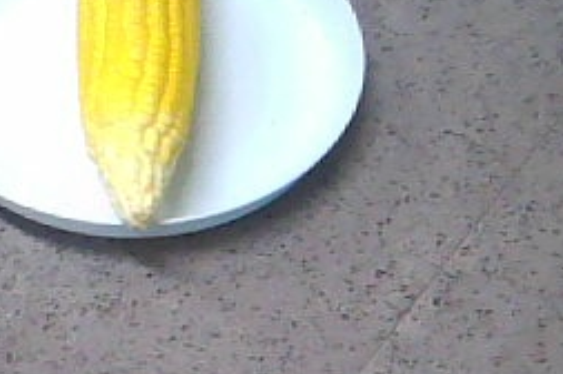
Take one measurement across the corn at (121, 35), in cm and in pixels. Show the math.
Real span ≈ 4.4 cm
Edges: (78, 35), (199, 35)
Span in the image = 199 − 78 = 121 px
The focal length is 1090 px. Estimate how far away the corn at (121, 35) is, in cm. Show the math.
Distance = focal length × real span / span in the image = 1090 × 4.4 / 121 = 39.6 cm
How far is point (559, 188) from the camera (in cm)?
42.3
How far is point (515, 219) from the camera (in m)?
0.413
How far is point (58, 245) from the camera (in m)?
0.398
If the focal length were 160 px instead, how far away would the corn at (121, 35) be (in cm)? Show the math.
Distance = focal length × real span / span in the image = 160 × 4.4 / 121 = 5.8 cm
